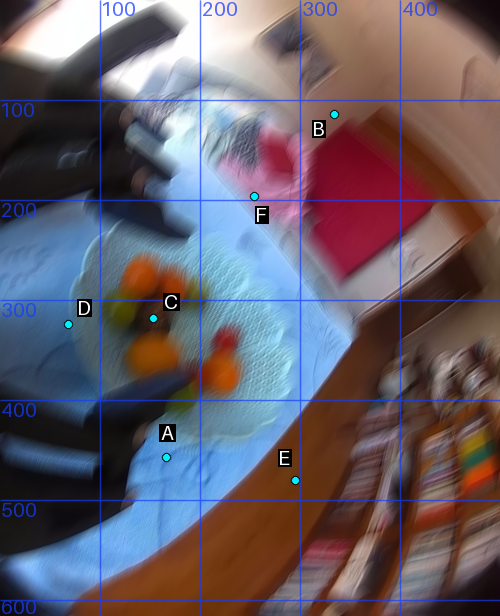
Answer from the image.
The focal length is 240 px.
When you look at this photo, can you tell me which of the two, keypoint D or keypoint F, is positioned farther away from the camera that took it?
keypoint F
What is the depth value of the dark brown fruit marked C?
190mm
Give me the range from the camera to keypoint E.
1016mm
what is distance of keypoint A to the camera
152mm
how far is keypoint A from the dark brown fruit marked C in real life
118mm
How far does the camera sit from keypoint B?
2339mm
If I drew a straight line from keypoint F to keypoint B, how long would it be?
2352mm
